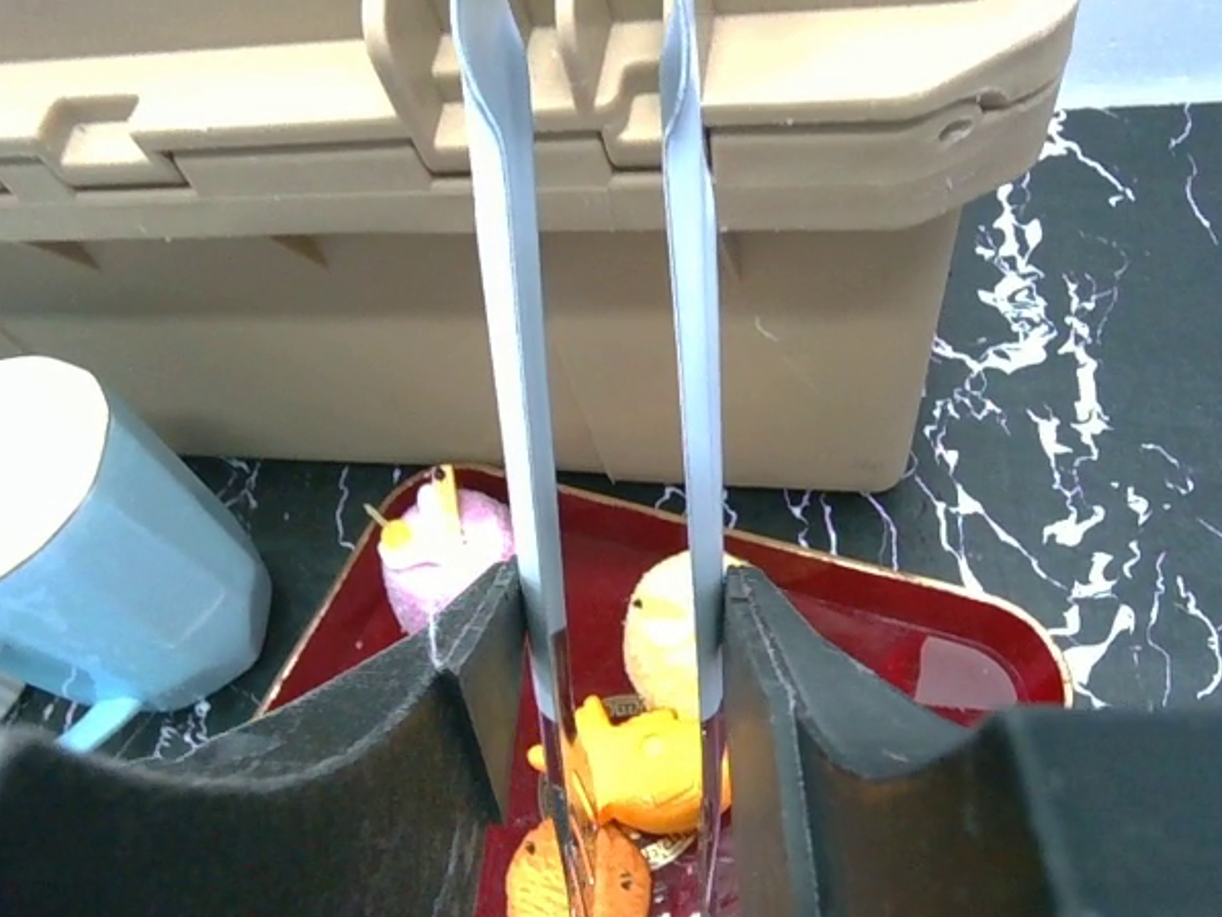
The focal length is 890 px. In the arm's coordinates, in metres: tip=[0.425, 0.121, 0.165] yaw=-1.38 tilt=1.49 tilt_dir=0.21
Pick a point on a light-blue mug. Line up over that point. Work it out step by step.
Light-blue mug: pixel (25, 533)
Spot straight below the gripper: (723, 817)
Offset right in the image ≈ -0.164 m
Offset up in the image ≈ 0.050 m
Image right, in the arm's axes = (cos(yaw), sin(yaw)) = (cos(-1.38), sin(-1.38)) = (0.190, -0.982)
Image up, in the arm's axes = (-sin(yaw), cos(yaw)) = (0.982, 0.190)
Move = offset right · image right + offset up · image up = -0.164 · (0.190, -0.982) + 0.050 · (0.982, 0.190) = (0.018, 0.171) m
Target = tip + move = (0.425, 0.121) + (0.018, 0.171) = (0.443, 0.292) m
Length of the move = √(0.018² + 0.171²) = 0.172 m
Lined up before the move (within 0.02 m)? 0.172 ≥ 0.02, so no
